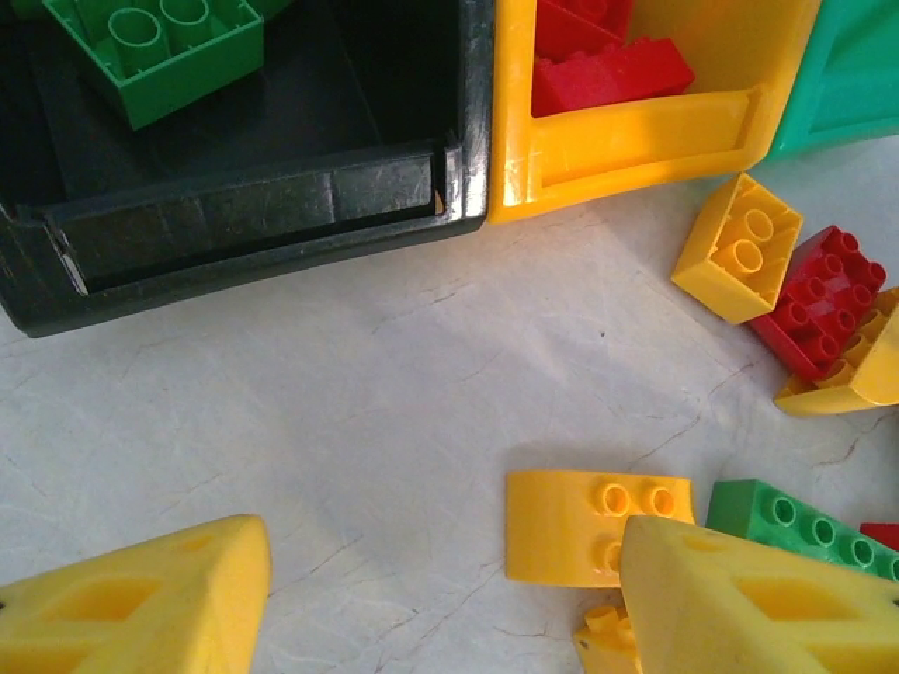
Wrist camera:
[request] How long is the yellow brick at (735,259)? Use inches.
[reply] 2.1 in
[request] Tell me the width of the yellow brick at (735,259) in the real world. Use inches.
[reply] 1.5 in
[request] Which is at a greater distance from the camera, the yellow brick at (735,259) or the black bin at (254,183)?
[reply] The yellow brick
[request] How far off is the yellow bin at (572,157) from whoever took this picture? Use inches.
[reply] 6.5 in
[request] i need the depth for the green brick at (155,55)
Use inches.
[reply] 6.1 in
